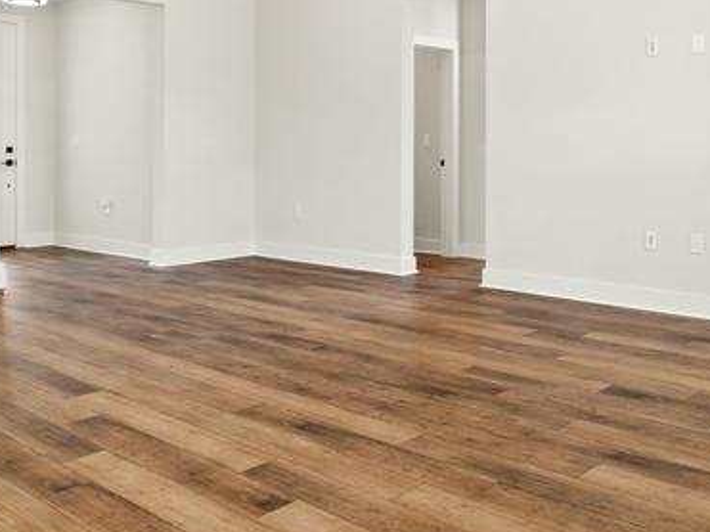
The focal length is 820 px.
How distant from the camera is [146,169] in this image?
26.3 feet

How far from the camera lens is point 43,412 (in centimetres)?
343

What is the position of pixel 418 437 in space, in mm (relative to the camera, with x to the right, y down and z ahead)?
(235, 603, 3080)

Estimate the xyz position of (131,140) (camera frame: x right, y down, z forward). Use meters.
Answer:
(-2.20, -1.27, 8.15)

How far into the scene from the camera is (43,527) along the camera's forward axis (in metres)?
2.42

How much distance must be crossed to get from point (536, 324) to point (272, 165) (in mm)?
3694

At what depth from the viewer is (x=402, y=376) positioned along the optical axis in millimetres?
3888

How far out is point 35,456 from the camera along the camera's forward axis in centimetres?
295

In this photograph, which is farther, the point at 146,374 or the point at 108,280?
the point at 108,280

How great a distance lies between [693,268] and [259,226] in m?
4.30

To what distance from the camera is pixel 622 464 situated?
110 inches

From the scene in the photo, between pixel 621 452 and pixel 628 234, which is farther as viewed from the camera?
pixel 628 234

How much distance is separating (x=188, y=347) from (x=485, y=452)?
2046 mm

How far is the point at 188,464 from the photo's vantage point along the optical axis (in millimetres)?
2871

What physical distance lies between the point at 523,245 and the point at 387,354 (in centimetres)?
209

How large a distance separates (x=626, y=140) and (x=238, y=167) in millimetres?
3917

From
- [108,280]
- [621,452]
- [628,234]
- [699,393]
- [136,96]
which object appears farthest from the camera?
[136,96]

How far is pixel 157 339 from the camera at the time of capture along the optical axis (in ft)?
15.2

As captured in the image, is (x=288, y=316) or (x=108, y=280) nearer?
(x=288, y=316)

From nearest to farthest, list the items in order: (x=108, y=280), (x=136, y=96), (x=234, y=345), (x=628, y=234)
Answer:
(x=234, y=345)
(x=628, y=234)
(x=108, y=280)
(x=136, y=96)

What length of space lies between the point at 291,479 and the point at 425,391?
1.06 meters

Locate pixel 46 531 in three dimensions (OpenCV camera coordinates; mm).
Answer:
(-833, 704, 2402)

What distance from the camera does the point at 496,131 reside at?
19.7ft
